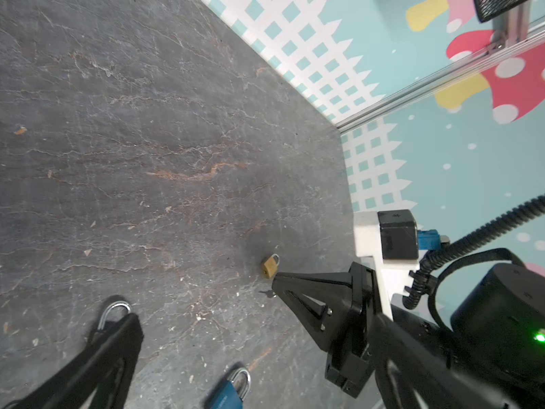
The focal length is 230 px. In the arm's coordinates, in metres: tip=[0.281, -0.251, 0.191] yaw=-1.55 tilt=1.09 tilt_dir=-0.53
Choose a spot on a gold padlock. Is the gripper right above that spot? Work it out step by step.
Gold padlock: pixel (271, 263)
Spot straight below the gripper: (111, 313)
Gap right in the image: about 0.213 m
Gap up in the image: about 0.059 m
Image right, in the arm's axes = (cos(yaw), sin(yaw)) = (cos(-1.55), sin(-1.55)) = (0.021, -1.000)
Image up, in the arm's axes = (-sin(yaw), cos(yaw)) = (1.000, 0.021)
Move = gap right * image right + gap up * image up = 0.213 * (0.021, -1.000) + 0.059 * (1.000, 0.021) = (0.063, -0.212) m
Target = tip + move = (0.281, -0.251) + (0.063, -0.212) = (0.344, -0.463) m
Length of the move = sqrt(0.063^2 + (-0.212)^2) = 0.221 m
Lined up (within 0.02 m)? 0.221 >= 0.02, so no
